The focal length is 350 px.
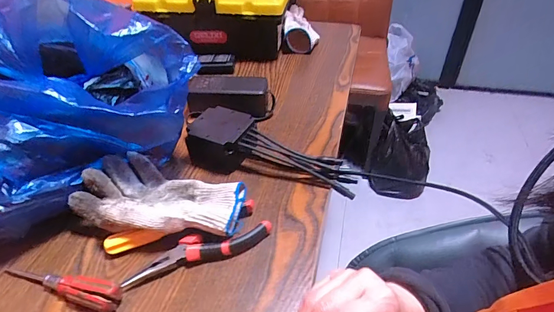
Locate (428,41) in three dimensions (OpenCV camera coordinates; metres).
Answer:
(0.655, -0.496, 1.511)

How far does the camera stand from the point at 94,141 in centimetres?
40.1

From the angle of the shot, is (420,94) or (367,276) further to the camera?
(420,94)

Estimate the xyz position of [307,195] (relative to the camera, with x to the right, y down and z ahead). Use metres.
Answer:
(0.038, 0.050, 0.442)

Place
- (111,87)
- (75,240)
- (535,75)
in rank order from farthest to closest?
(535,75) → (111,87) → (75,240)

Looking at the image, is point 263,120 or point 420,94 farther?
point 420,94

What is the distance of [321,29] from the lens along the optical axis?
2.502 ft

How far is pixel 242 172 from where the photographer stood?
47.6cm

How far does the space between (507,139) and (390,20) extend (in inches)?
28.79

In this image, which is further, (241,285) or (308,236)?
(308,236)

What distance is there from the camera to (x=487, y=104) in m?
1.61

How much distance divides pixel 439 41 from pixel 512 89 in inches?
17.64

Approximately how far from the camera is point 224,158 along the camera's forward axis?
0.47 meters

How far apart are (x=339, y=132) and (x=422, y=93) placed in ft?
4.14

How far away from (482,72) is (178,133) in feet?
5.44

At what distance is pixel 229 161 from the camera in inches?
18.84

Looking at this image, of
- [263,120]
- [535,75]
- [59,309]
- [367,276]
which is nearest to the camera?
[367,276]

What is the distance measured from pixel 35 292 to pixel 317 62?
57.2 cm

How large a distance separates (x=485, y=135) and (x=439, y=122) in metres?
0.20

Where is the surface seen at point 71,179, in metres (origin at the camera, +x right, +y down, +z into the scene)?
(-0.236, 0.028, 0.403)

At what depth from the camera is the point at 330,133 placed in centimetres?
54.2

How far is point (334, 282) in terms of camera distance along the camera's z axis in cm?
27.8

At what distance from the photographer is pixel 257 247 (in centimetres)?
38.8
